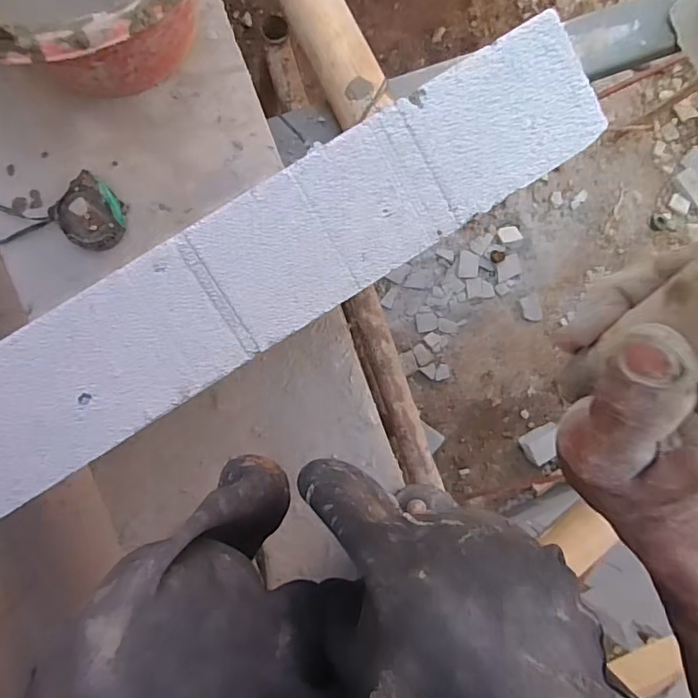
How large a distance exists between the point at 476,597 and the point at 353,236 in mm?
240

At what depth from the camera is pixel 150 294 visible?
346 millimetres

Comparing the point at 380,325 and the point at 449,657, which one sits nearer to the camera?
the point at 449,657

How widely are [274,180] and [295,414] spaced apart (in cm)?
29.0

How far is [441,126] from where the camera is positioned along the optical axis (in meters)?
0.366

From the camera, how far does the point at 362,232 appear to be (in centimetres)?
36.8

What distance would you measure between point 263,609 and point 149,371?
189 mm

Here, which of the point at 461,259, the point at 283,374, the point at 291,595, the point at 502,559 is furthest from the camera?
the point at 461,259

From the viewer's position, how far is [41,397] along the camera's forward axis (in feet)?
1.136

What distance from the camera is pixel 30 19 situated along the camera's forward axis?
40.6 cm

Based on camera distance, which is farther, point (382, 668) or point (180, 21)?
point (180, 21)

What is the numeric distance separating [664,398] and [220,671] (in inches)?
7.23

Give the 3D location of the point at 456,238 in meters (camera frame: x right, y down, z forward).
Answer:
(0.526, -0.563, 2.628)

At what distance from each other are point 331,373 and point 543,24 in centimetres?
36.3

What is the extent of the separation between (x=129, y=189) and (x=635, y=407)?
1.739ft

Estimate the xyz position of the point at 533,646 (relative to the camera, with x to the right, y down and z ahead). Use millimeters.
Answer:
(68, 111, 202)

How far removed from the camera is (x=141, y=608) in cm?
21.1

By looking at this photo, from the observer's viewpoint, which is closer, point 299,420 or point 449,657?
point 449,657

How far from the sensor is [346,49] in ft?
2.187

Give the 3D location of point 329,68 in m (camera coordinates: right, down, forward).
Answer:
(-0.028, -0.369, 0.674)

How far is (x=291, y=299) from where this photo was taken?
366 millimetres

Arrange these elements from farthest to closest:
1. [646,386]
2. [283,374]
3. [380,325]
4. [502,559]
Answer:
[380,325] → [283,374] → [502,559] → [646,386]

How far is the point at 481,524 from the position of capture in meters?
0.246
